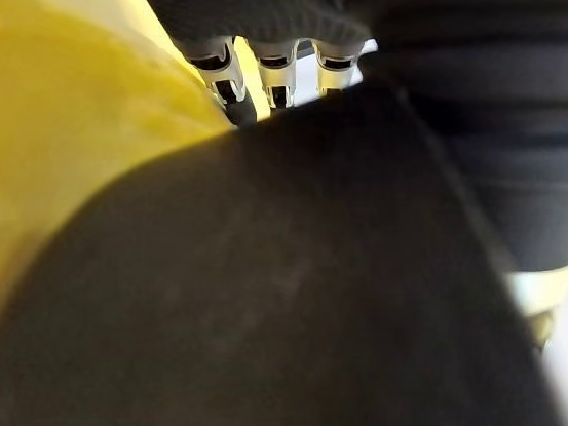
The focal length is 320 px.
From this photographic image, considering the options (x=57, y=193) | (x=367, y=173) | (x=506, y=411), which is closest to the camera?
(x=506, y=411)

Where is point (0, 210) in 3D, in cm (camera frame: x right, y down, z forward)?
(-7.5, 0.0, 8.9)

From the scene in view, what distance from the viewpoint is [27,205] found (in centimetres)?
9.3

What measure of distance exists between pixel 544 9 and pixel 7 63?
0.14 metres

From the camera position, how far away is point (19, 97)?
0.353ft

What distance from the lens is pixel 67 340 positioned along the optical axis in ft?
0.21

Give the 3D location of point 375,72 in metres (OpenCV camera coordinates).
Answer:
(0.019, -0.029, 0.066)

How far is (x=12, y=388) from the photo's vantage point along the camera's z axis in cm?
6.2

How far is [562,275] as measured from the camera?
6.3cm

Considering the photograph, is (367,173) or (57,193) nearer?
(367,173)

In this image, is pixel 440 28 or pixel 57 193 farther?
pixel 57 193

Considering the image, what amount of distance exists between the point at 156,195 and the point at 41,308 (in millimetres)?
34

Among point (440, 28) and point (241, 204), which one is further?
point (241, 204)

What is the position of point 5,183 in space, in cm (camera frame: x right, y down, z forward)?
(-7.7, -0.8, 9.3)

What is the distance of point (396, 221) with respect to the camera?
61 millimetres

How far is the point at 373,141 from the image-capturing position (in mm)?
68

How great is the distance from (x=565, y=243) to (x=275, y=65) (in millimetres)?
108

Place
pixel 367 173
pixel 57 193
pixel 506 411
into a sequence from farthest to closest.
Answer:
pixel 57 193 → pixel 367 173 → pixel 506 411

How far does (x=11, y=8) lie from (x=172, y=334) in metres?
0.13

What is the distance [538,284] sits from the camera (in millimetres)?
62

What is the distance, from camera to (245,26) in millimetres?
80

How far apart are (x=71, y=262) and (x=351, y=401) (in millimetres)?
67
